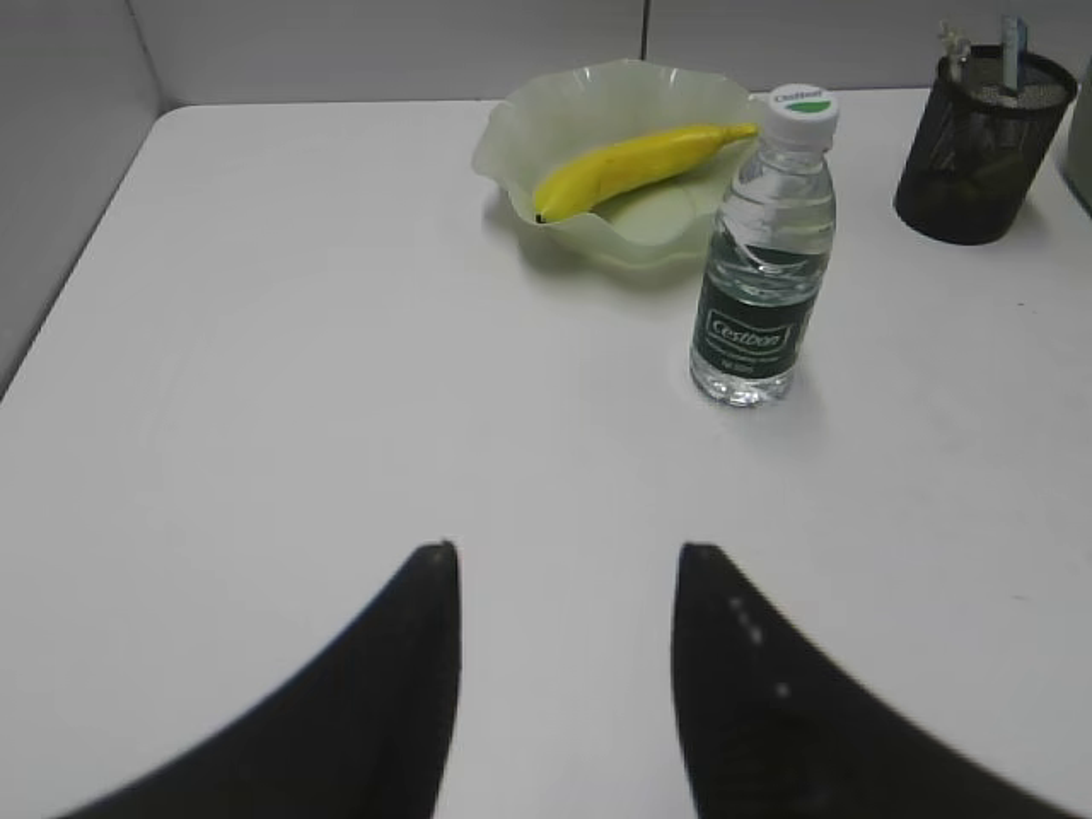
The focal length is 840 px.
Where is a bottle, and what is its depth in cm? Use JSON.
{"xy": [772, 239], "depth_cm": 38.7}
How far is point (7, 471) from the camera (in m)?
0.440
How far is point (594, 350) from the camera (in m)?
0.497
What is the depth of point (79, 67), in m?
0.575
